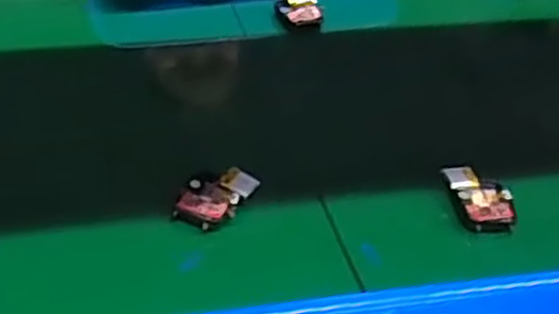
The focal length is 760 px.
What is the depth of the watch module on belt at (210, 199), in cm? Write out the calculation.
Edge pixels: (237, 167), (189, 223)
Physical span ~ 4.9 cm
Apparent span = sqrt((237 - 189)**2 + (223 - 167)**2) = 74 px
Distance = focal length * physical span / apparent span = 760 * 4.9 / 74 = 50.3 cm
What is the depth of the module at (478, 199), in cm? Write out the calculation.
Edge pixels: (441, 169), (515, 224)
Physical span ~ 6.4 cm
Apparent span = sqrt((515 - 441)**2 + (224 - 169)**2) = 92 px
Distance = focal length * physical span / apparent span = 760 * 6.4 / 92 = 52.9 cm
